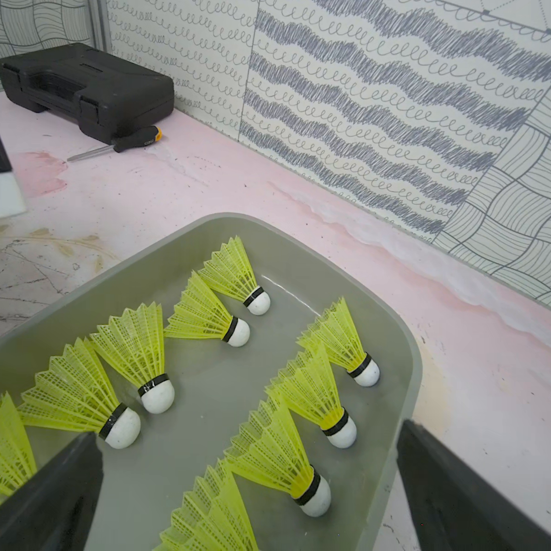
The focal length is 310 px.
**Question:** What distance along the pointing axis separates the jaws from the shallow grey plastic storage box near [219, 375]?
[A] 34 cm [B] 16 cm
**Answer:** [B] 16 cm

**Question:** To center the gripper on the shallow grey plastic storage box near [219, 375], go left or right?
[A] right [B] left
**Answer:** [B] left

